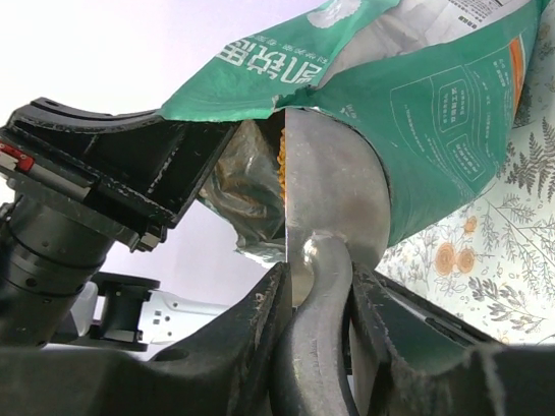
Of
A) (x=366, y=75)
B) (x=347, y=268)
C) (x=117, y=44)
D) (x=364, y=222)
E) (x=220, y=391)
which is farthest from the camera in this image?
(x=117, y=44)

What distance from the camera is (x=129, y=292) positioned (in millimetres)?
557

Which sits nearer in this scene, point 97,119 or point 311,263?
point 311,263

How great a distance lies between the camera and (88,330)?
1.774 ft

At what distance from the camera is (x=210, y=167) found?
10.53 inches

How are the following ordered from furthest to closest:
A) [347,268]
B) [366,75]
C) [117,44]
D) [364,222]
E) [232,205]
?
1. [117,44]
2. [232,205]
3. [366,75]
4. [364,222]
5. [347,268]

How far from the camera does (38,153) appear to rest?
0.784 ft

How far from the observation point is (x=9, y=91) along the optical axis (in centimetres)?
72.6

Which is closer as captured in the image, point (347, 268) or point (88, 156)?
point (347, 268)

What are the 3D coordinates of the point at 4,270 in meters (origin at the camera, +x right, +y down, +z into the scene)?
(-0.156, 0.036, 0.267)

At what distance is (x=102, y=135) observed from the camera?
25.2 centimetres

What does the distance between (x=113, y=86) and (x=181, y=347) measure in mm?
747

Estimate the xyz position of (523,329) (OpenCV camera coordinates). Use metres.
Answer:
(0.214, 0.105, 0.358)

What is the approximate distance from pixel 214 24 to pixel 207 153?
0.580 metres

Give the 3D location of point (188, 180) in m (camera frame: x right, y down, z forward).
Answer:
(-0.051, -0.016, 0.266)

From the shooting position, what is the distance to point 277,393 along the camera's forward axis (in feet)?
0.292

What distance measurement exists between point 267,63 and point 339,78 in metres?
0.041

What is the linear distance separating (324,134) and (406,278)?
0.467 meters

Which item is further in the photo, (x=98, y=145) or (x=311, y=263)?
(x=98, y=145)

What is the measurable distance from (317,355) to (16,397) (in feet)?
0.221

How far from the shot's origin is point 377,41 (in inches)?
10.60

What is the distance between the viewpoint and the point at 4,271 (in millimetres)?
267

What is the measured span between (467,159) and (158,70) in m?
0.606
